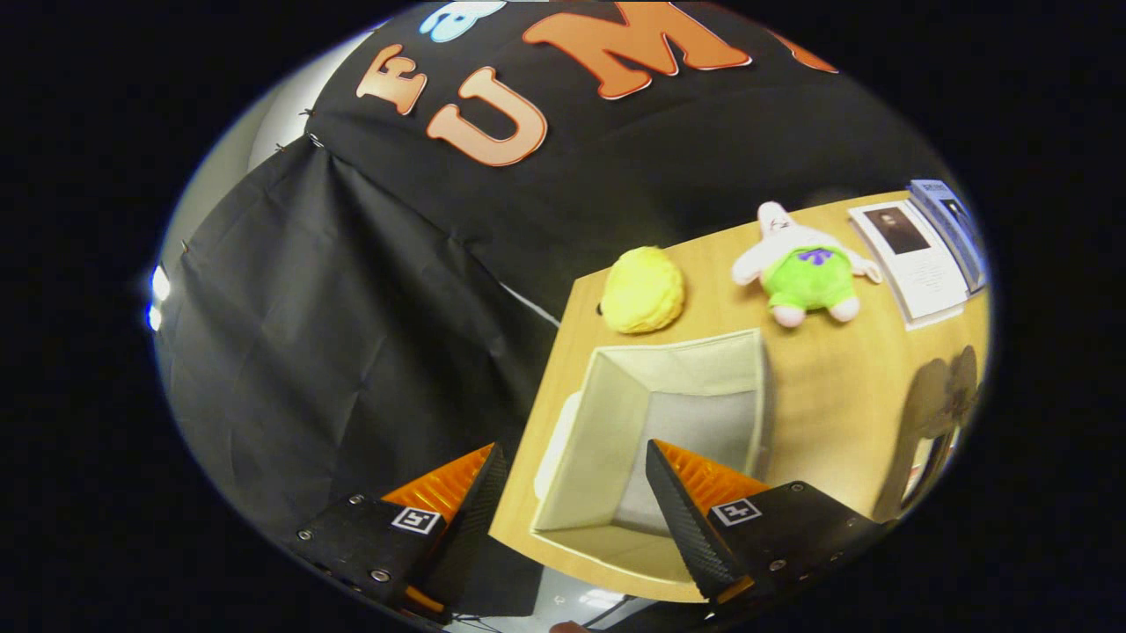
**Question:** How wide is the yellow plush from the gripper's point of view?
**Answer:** 13.6 cm.

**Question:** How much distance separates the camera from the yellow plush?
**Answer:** 44.9 cm.

